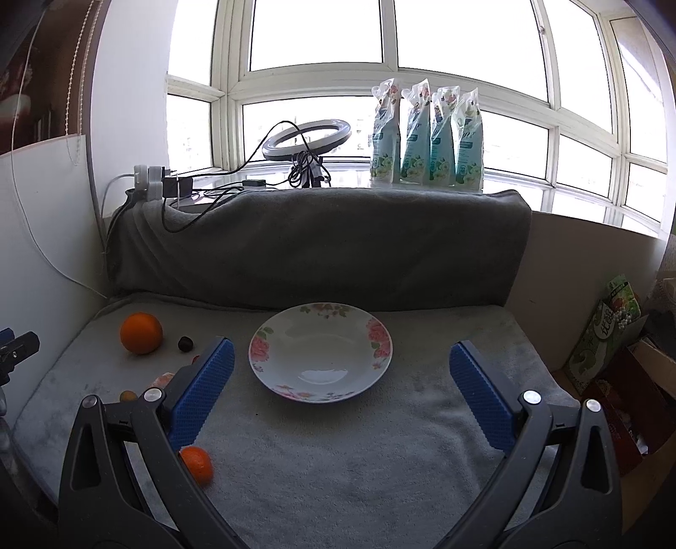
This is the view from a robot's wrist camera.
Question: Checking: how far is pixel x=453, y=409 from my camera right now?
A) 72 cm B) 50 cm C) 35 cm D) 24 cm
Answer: D) 24 cm

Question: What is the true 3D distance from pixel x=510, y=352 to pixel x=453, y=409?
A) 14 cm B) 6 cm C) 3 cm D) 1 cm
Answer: A) 14 cm

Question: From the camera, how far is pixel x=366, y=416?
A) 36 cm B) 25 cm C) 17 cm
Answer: B) 25 cm

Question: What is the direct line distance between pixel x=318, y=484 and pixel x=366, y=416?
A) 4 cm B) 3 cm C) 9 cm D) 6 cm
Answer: C) 9 cm

